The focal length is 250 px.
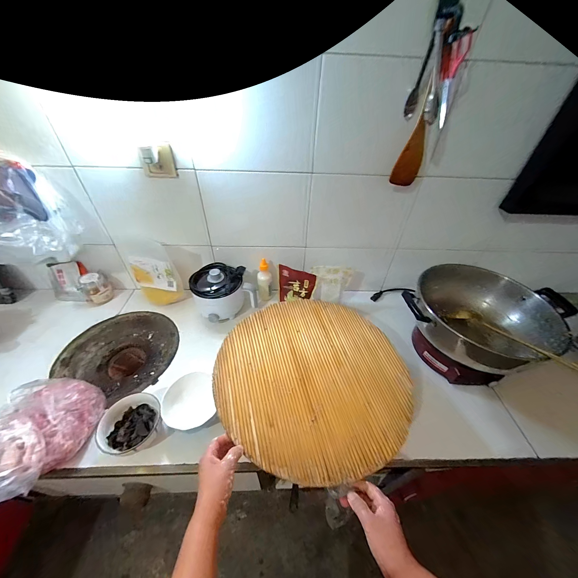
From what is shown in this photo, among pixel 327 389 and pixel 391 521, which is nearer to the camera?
pixel 391 521

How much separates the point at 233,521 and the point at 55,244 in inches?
48.56

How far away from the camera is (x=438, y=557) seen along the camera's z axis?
3.414 ft

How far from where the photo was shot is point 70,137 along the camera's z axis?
631 millimetres

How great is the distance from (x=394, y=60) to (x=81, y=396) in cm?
107.7

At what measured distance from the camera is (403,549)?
348 millimetres

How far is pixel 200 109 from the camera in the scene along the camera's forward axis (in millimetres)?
619

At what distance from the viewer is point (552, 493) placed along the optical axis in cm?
102.3

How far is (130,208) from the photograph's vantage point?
774mm

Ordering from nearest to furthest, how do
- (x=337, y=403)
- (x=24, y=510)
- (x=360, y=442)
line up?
(x=360, y=442) < (x=337, y=403) < (x=24, y=510)

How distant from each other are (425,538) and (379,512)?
111.8 cm

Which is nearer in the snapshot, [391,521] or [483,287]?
[391,521]

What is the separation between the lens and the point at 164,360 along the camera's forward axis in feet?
2.577

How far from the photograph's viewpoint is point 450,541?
3.302 ft

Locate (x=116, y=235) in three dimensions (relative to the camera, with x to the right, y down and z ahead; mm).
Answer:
(-584, -180, 831)

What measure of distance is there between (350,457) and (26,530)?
1337mm

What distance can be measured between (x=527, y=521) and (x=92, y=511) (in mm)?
1733

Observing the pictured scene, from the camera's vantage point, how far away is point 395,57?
553 mm

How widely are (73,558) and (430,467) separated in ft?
4.345

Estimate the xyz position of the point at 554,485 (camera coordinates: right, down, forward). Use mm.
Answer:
(1079, 799, 997)

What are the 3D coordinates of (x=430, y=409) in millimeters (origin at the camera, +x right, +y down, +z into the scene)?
(409, 348, 710)

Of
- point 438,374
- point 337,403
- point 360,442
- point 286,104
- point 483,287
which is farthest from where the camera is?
point 483,287

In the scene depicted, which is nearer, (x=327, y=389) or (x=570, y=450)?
(x=327, y=389)
